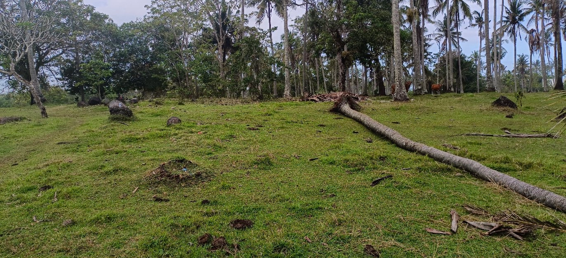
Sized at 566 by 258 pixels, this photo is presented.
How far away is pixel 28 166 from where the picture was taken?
17.2 feet

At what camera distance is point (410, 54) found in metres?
25.8

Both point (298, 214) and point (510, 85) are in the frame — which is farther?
point (510, 85)

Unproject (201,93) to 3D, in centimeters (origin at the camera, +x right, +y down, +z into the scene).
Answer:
(-553, -243, 1922)

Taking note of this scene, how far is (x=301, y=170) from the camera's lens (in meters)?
4.63

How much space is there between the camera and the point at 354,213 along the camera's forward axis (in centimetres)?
311

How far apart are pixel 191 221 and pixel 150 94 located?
92.8 feet

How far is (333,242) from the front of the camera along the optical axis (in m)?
2.59

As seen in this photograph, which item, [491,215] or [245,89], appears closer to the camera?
[491,215]

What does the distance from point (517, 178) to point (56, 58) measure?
29254 millimetres

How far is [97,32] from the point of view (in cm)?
2359

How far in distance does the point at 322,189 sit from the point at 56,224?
309 centimetres

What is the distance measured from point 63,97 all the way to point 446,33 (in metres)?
42.5

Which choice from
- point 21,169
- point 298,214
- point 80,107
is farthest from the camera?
point 80,107

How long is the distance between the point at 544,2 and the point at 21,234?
104ft

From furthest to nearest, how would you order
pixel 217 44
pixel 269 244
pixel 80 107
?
pixel 217 44, pixel 80 107, pixel 269 244

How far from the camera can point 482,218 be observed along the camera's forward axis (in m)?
2.85

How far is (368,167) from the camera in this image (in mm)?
4609

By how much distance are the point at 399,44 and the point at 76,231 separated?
13.9m

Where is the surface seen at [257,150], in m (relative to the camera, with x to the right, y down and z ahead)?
(-0.53, 0.44, 5.84)

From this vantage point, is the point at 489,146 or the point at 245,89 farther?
the point at 245,89

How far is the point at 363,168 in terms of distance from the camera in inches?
181

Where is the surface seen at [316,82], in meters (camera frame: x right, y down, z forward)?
(4.23, -5.82, 35.69)
